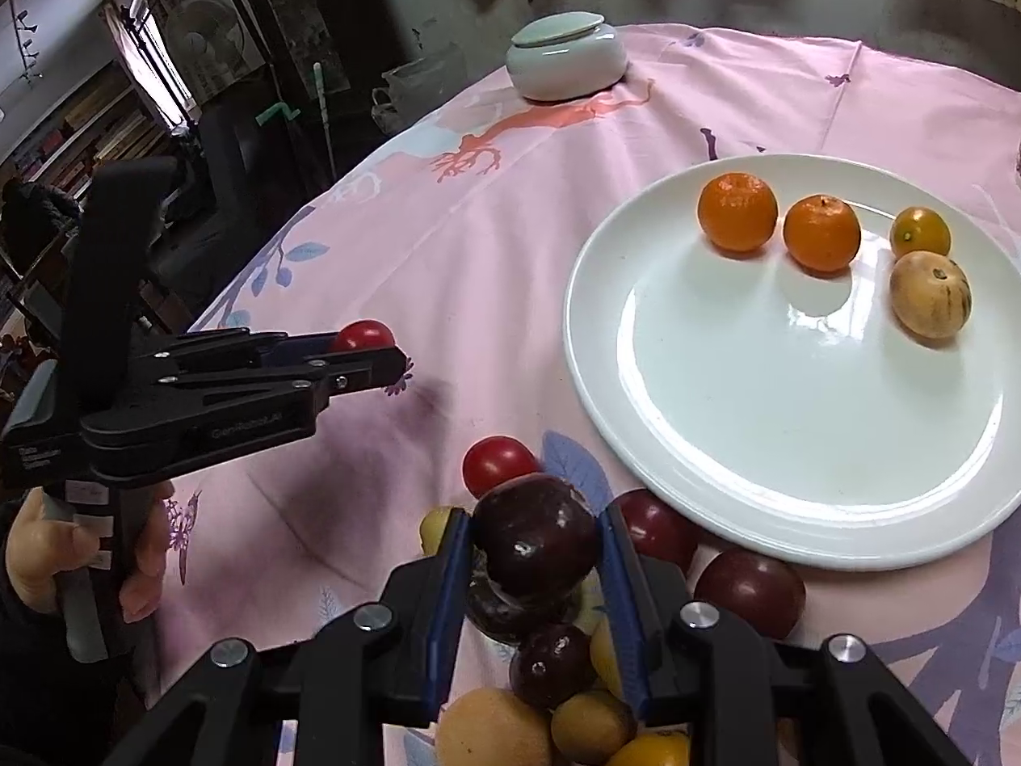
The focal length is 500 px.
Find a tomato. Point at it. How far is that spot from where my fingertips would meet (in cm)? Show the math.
Where the fingertips would meet: pixel (542, 534), depth ≈ 12.9 cm
Tomato: pixel (497, 457), depth ≈ 20.9 cm
Ahead = object depth - fingertip depth = 20.9 - 12.9 = 8.0 cm
Right of the fingertips ≈ -1.8 cm
Down from the fingertips ≈ -1.1 cm
Total distance = √(ahead² + right² + down²) = √(8.0² + (-1.8)² + (-1.1)²) = 8.3 cm
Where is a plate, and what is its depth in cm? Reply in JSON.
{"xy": [766, 396], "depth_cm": 20.8}
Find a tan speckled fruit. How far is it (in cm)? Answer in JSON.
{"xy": [493, 742], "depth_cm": 13.5}
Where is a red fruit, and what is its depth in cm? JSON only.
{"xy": [663, 534], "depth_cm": 16.1}
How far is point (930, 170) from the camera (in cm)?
27.0
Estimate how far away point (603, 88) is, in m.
0.48
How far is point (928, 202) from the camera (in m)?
0.21
